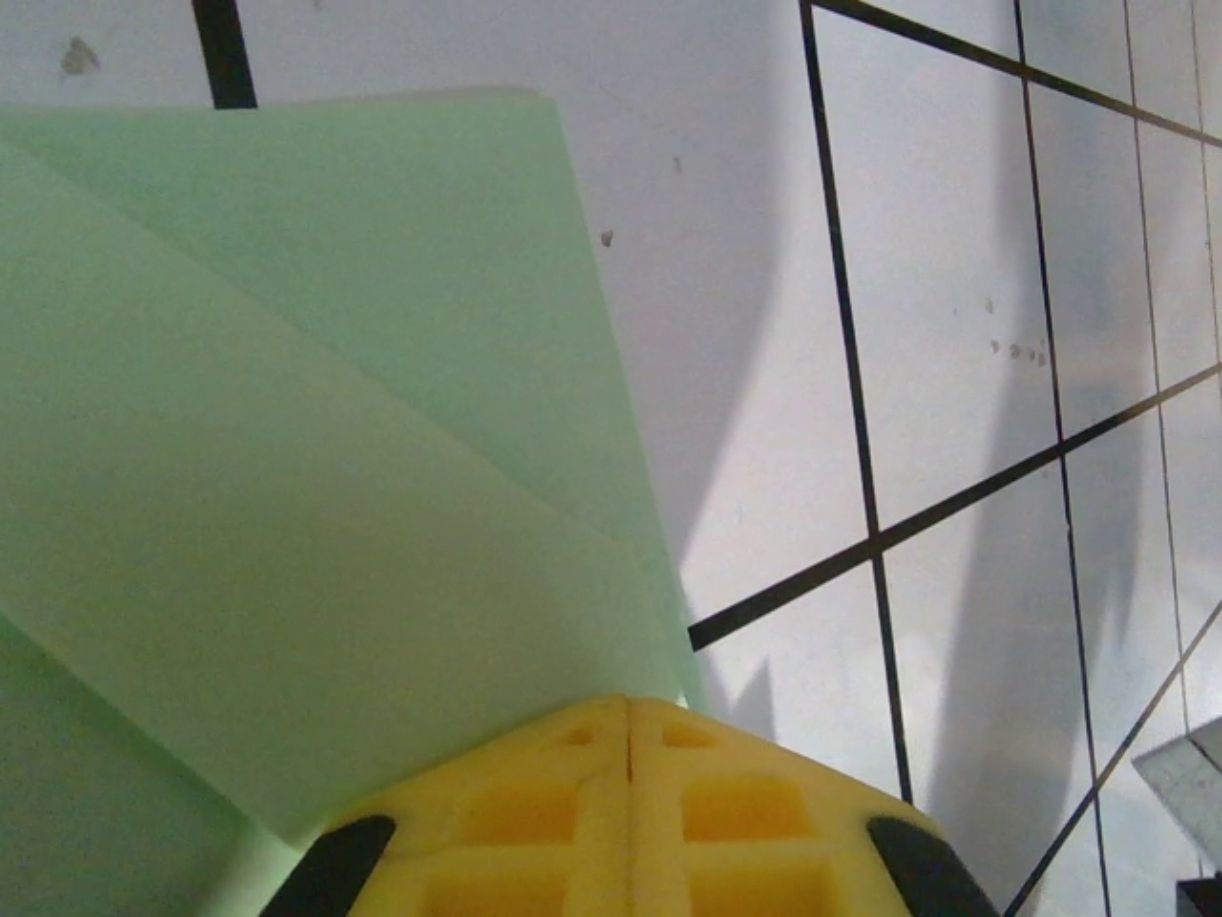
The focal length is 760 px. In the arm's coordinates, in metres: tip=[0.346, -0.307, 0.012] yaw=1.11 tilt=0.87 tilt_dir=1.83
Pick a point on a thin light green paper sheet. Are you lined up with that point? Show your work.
Thin light green paper sheet: pixel (329, 520)
Where the gripper would land if it went straight down: (597, 730)
Error right in the image ≈ -0.037 m
Error up in the image ≈ 0.027 m
Image right, in the arm's axes = (cos(yaw), sin(yaw)) = (cos(1.11), sin(1.11)) = (0.445, 0.896)
Image up, in the arm's axes = (-sin(yaw), cos(yaw)) = (-0.896, 0.445)
Move = error right × image right + error up × image up = -0.037 × (0.445, 0.896) + 0.027 × (-0.896, 0.445) = (-0.041, -0.021) m
New position = tip + move = (0.346, -0.307) + (-0.041, -0.021) = (0.305, -0.328) m
Length of the move = √((-0.041)² + (-0.021)²) = 0.046 m
Lined up (within 0.02 m)? 0.046 ≥ 0.02, so no
